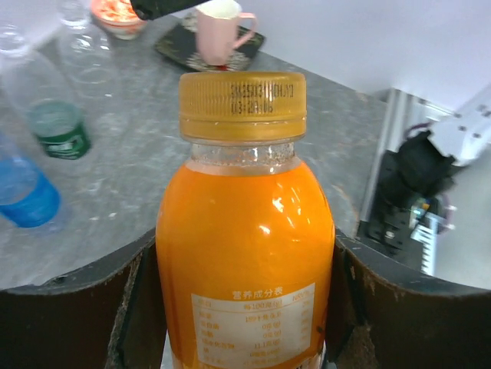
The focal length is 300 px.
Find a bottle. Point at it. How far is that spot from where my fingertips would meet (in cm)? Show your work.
Where the fingertips would meet: pixel (246, 223), depth: about 14.9 cm
Bottle: pixel (246, 224), depth: about 8.1 cm
Ahead = object depth - fingertip depth = 8.1 - 14.9 = -6.8 cm
Right of the fingertips: about 0.1 cm
Down from the fingertips: about -0.8 cm
Distance = sqrt(ahead^2 + right^2 + down^2) = sqrt((-6.8)^2 + 0.1^2 + (-0.8)^2) = 6.8 cm
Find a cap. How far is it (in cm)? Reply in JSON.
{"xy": [227, 107], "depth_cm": 8.1}
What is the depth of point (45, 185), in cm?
35.7
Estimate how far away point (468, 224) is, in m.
0.532
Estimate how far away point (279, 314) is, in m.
0.087
